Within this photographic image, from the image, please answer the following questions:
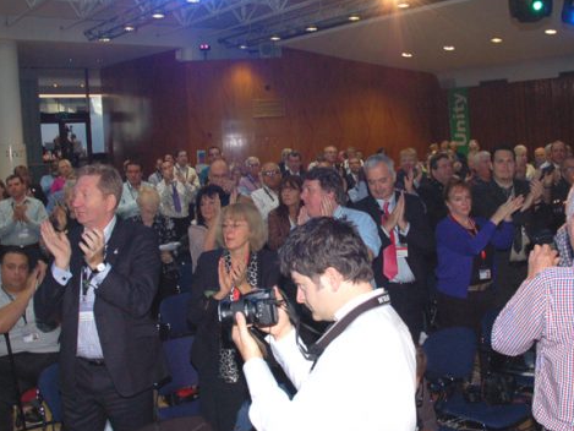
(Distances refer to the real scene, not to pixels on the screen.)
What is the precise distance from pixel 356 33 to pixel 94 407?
36.1ft

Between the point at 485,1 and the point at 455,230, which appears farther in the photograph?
the point at 485,1

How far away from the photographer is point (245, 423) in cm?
287

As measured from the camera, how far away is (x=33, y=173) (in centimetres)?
1646

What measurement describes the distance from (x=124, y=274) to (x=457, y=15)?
942 centimetres

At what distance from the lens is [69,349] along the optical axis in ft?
9.27

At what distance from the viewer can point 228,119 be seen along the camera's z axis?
14.3m

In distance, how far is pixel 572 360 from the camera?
6.36ft

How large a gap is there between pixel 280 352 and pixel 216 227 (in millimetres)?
1900

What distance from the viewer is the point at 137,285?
9.01 feet

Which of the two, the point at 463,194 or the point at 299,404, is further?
the point at 463,194

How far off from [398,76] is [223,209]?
1378 cm

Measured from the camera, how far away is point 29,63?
1594 cm

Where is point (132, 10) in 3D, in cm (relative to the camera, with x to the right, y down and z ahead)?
(-241, -321, 1048)

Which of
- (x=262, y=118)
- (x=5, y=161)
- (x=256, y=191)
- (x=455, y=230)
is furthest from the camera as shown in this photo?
(x=262, y=118)

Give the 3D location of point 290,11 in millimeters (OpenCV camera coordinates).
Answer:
(65, -3573, 11572)

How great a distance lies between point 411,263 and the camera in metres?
4.28

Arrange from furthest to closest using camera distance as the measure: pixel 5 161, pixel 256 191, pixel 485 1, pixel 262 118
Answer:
pixel 262 118, pixel 5 161, pixel 485 1, pixel 256 191

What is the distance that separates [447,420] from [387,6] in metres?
8.18

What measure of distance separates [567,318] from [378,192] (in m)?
2.46

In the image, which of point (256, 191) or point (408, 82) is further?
point (408, 82)

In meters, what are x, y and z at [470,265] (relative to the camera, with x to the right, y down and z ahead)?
(1.19, 0.32, 4.25)

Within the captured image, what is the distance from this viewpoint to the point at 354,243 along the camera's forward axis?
5.62 ft
